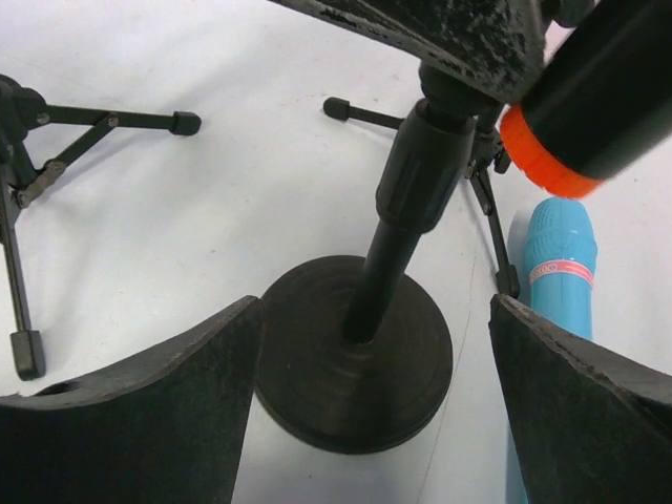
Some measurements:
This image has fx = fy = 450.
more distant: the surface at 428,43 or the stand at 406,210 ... stand at 406,210
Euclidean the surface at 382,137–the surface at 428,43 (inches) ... 10.9
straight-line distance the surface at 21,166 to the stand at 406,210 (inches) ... 8.4
